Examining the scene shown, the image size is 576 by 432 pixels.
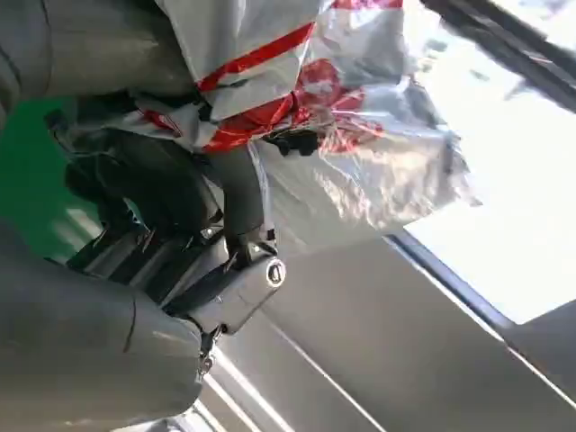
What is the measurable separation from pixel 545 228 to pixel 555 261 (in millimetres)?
172

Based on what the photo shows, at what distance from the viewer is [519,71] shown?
199.9cm

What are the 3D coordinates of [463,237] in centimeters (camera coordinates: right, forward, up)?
(93.9, 218.7, -11.5)

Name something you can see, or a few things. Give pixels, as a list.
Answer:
- parcel (337, 117)

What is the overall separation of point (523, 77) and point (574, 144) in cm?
40.1

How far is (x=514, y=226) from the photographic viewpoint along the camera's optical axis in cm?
212.4

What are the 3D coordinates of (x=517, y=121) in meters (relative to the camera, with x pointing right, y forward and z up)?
(1.128, 2.033, 0.467)

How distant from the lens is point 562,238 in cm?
206.7

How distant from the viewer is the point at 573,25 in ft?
6.189

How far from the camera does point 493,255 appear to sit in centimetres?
214.7

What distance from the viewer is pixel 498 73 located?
2027 millimetres

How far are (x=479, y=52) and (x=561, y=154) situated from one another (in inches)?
25.14

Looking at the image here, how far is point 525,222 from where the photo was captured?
2.109 m

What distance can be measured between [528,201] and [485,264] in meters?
0.382

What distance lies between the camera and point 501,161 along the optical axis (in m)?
2.089
